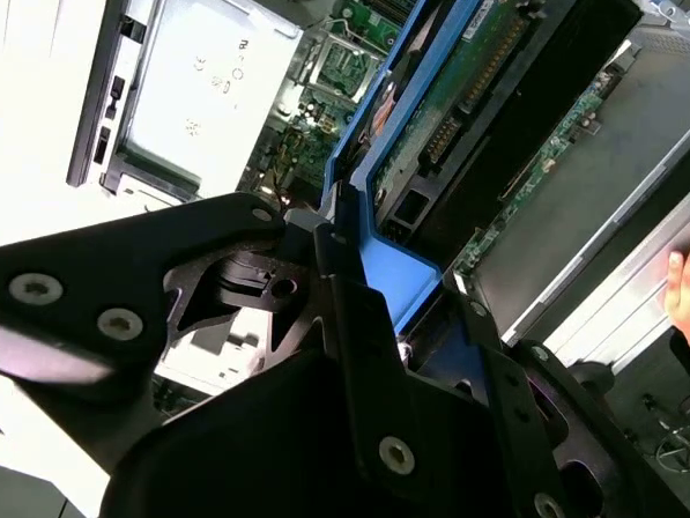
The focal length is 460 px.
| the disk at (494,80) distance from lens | 117 millimeters |
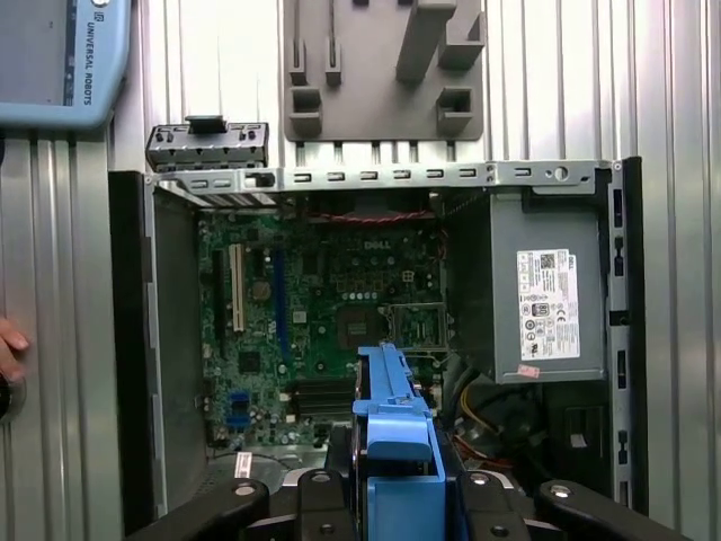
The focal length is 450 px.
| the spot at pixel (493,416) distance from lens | 462 millimeters |
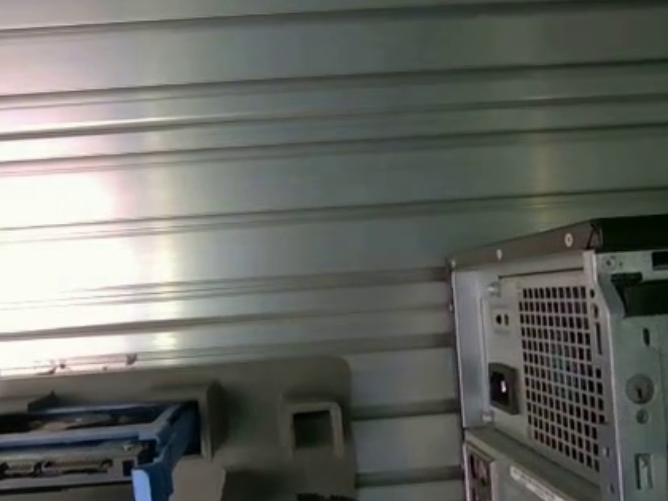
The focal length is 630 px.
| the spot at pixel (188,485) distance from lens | 349 millimeters |
